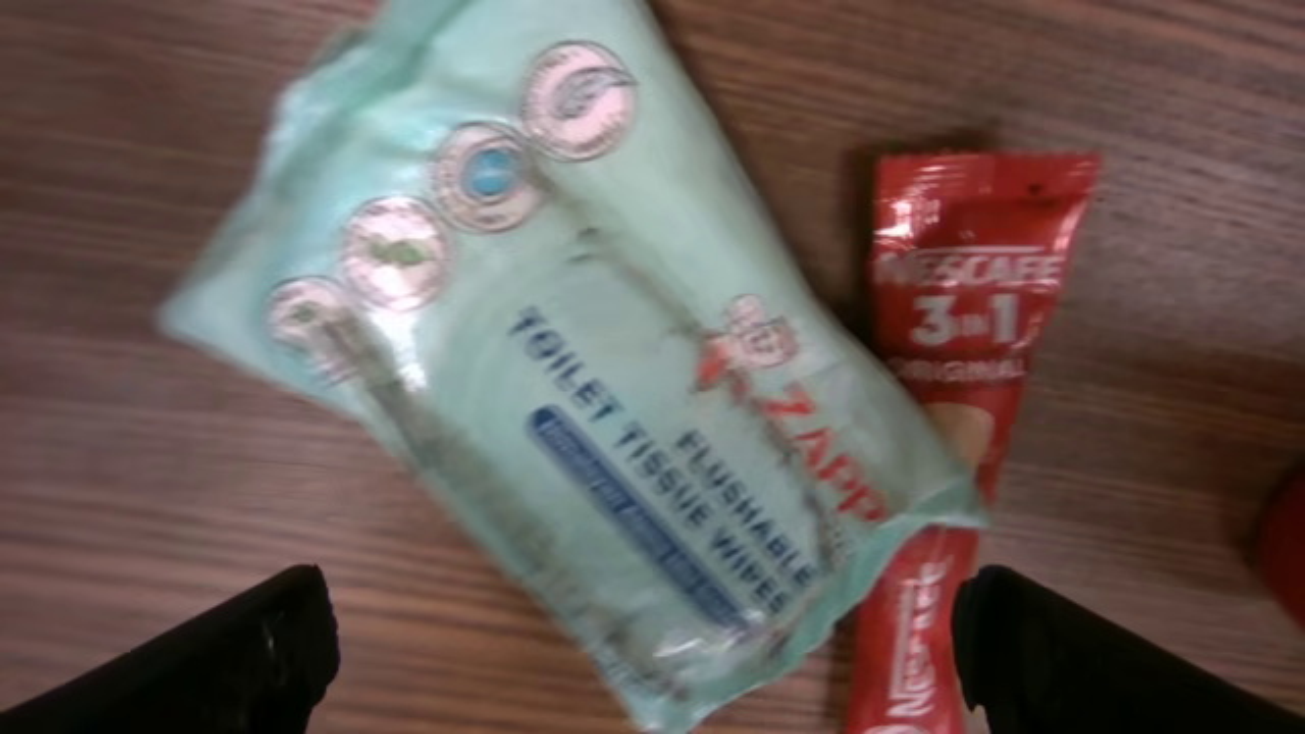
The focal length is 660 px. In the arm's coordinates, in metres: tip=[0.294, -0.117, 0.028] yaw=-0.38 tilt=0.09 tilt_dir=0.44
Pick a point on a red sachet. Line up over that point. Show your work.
Red sachet: at (975, 213)
Going straight down, the gripper lands at: (648, 599)
Gap right in the image ≈ 0.054 m
Gap up in the image ≈ 0.051 m
Image right, in the arm's axes = (cos(yaw), sin(yaw)) = (cos(-0.38), sin(-0.38)) = (0.929, -0.371)
Image up, in the arm's axes = (-sin(yaw), cos(yaw)) = (0.371, 0.929)
Move = gap right × image right + gap up × image up = 0.054 × (0.929, -0.371) + 0.051 × (0.371, 0.929) = (0.069, 0.027) m
Target = tip + move = (0.294, -0.117) + (0.069, 0.027) = (0.363, -0.090) m
Length of the move = √(0.069² + 0.027²) = 0.074 m
Lined up before moving (within 0.02 m)? 0.074 ≥ 0.02, so no
